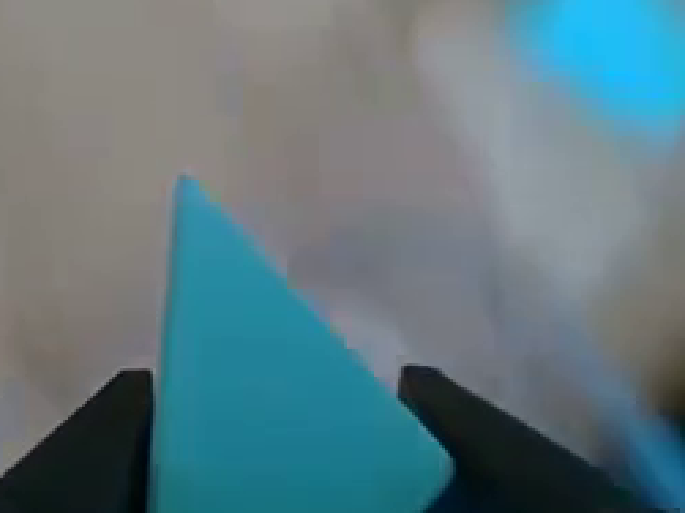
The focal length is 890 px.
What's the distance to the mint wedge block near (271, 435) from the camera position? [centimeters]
8.3
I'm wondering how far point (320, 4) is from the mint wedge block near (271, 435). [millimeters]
215
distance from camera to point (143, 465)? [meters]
0.077
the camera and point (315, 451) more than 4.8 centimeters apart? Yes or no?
Yes
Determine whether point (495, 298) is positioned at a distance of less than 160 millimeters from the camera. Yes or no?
No
